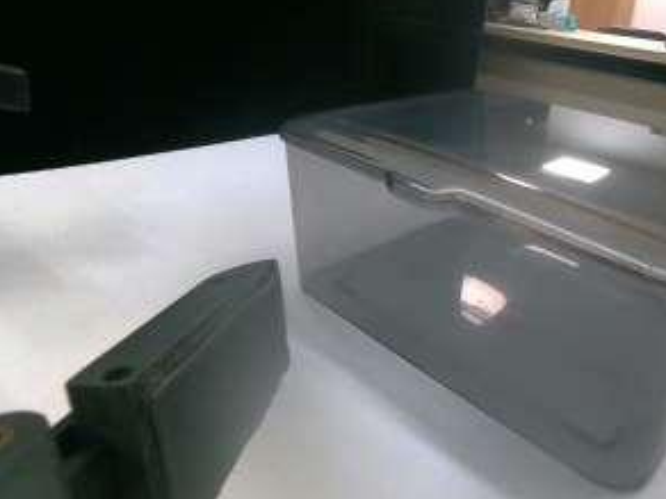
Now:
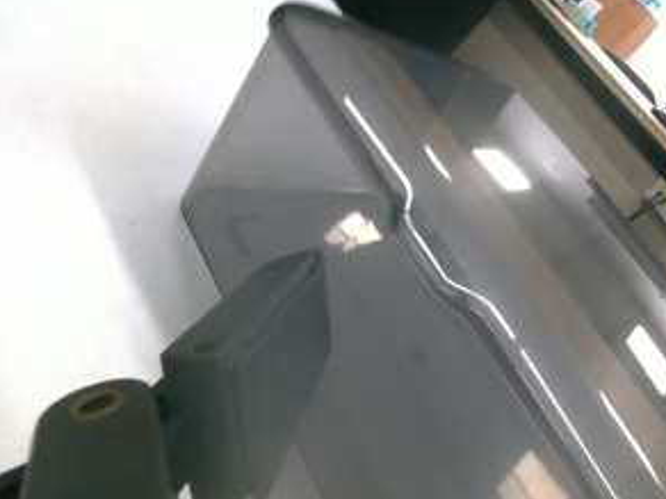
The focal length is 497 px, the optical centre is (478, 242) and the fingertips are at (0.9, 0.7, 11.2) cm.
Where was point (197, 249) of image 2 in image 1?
[327, 312]
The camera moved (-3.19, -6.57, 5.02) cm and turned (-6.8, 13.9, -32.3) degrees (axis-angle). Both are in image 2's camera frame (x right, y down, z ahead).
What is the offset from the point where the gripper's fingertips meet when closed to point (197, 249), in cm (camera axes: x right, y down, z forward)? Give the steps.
Match in image 1: (327, 312)
Lens distortion: small
Without the rotation = (327, 312) rotated by (6.8, -13.9, 32.3) degrees = (189, 122)
Disparity in y = 122 - 249 = -127 px
Pixels from centre = 122 - 242 = -120 px
Depth = (focal length * move down - pixels from centre * move ahead) / disparity = (497 * (-6.57) - (-120) * 5.02) / (-127) = (-3265.29 - (-602.4)) / (-127) = -2662.89 / (-127) = 21.0 cm
Right of the camera = (x - centre x) * depth / focal length = (197 - 478) * 21.0 / 497 = -11.9 cm
Down from the camera = (y - centre y) * depth / focal length = (249 - 242) * 21.0 / 497 = 0.3 cm
From the fingertips = (right, down, depth) - fingertips = (-11.9, 0.3, 21.0) - (0.9, 0.7, 11.2) = (-12.8, -0.4, 9.8) cm
Between the fingers? no
